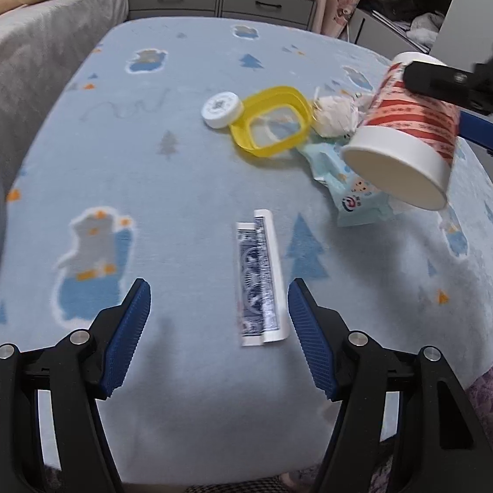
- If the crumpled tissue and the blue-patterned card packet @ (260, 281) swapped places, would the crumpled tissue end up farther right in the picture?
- no
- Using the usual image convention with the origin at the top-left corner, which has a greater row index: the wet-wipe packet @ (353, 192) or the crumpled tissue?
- the wet-wipe packet
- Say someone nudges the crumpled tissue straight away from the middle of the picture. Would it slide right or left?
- right
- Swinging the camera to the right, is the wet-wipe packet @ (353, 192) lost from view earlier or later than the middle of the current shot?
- later
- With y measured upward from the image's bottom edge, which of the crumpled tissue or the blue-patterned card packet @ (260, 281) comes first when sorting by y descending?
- the crumpled tissue
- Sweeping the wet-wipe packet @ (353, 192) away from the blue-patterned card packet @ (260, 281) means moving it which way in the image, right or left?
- right
